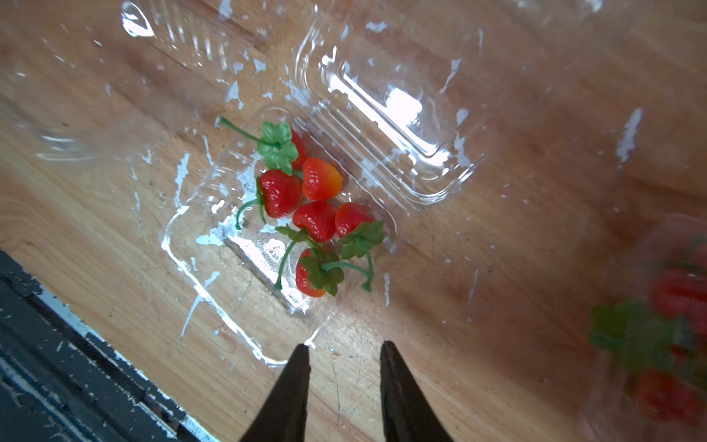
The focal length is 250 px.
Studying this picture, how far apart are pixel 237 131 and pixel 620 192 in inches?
9.06

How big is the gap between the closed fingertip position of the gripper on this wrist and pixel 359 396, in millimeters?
82

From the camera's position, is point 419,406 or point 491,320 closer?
point 419,406

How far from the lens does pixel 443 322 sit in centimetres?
15.0

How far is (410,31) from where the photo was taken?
150 mm

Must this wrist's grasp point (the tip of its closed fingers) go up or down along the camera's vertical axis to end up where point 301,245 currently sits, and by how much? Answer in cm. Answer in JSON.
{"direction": "up", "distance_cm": 3.4}

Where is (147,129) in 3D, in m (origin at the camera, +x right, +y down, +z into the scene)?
(-0.137, -0.056, 0.169)

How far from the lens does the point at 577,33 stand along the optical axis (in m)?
0.141

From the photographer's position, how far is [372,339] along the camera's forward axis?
0.155m

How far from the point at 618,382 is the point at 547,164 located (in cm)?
12.2

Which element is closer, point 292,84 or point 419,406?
point 419,406

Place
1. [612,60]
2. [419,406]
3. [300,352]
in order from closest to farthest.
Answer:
[419,406], [300,352], [612,60]

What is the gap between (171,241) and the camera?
0.168 metres

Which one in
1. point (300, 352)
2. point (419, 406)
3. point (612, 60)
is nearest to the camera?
point (419, 406)

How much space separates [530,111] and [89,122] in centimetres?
28.9

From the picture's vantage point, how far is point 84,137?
17.4cm

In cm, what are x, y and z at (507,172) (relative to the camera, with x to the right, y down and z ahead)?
(9.4, -2.5, 14.6)

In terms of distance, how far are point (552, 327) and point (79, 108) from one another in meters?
0.337

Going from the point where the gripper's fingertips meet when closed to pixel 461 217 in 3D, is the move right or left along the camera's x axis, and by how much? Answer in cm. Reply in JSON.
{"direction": "right", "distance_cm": 6.8}

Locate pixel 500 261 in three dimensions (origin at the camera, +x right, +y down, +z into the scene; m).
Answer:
(0.091, 0.024, 0.147)

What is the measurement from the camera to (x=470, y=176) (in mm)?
148

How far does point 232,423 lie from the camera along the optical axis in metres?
0.166

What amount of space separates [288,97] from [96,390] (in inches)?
9.32

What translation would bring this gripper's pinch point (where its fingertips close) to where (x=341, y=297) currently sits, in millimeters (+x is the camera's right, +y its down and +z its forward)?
(-4, -4, 62)

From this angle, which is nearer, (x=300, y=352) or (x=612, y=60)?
(x=300, y=352)

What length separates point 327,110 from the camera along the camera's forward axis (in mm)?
156

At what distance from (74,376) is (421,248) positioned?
0.261m
